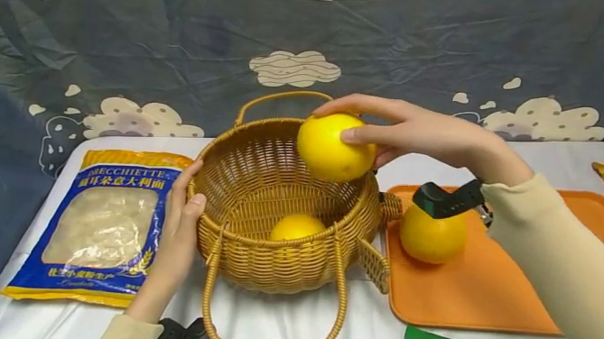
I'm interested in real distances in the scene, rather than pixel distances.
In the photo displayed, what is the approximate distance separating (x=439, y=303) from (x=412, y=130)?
0.26 metres

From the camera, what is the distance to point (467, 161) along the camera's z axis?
36.6 centimetres

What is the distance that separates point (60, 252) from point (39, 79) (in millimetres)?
275

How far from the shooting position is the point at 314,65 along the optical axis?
60.3cm

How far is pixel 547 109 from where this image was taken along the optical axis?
635mm

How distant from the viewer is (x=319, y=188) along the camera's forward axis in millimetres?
621

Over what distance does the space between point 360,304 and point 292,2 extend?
403 mm

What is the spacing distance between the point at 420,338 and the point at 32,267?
46.2cm

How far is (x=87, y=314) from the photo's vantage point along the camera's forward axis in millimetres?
512

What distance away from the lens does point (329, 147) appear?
0.40 meters

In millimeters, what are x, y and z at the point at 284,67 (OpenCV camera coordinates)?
(-25, -157, 605)

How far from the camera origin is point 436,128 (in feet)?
1.20

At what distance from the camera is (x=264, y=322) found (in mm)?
504

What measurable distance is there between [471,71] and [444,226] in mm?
241

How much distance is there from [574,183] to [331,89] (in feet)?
1.20

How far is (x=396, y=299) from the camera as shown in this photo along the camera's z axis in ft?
1.68

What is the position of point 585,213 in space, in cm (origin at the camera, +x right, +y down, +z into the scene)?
(36.2, 6.3, 56.9)

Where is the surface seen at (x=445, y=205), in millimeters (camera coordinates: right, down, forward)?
(123, 34, 377)
